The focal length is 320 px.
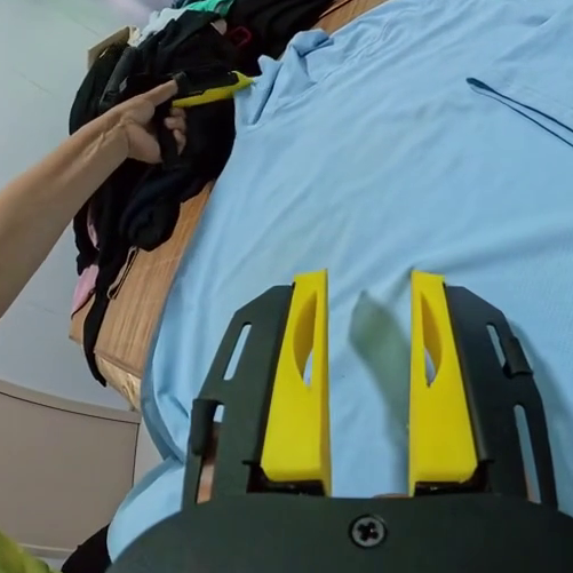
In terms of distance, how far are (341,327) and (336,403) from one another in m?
0.049

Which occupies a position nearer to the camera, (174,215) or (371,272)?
(371,272)

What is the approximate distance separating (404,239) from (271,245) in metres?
0.143

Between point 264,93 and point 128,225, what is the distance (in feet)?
1.436

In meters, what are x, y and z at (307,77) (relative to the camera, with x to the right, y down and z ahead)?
(0.013, -0.296, 0.399)

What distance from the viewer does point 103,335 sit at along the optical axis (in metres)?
0.749

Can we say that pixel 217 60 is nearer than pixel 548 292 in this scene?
No

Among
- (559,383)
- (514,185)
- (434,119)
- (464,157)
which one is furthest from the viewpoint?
(434,119)

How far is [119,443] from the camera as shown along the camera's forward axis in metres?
1.768

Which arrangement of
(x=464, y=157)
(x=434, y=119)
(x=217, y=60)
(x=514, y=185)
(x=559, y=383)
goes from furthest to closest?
(x=217, y=60) → (x=434, y=119) → (x=464, y=157) → (x=514, y=185) → (x=559, y=383)

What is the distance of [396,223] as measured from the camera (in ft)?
0.665

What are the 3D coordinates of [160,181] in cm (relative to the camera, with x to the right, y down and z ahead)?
(-26.3, -20.7, 61.7)

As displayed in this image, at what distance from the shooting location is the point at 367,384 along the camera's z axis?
0.573ft

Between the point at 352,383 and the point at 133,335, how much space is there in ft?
1.586

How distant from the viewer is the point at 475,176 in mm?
168

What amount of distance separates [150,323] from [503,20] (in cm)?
60.3

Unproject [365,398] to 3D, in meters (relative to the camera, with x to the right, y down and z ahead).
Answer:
(0.043, 0.065, 0.172)

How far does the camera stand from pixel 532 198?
13.4cm

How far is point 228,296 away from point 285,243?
8.5 cm

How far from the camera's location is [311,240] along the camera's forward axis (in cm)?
26.2

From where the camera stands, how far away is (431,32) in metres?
0.260

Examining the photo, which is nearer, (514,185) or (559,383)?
(559,383)

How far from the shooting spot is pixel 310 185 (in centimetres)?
29.6
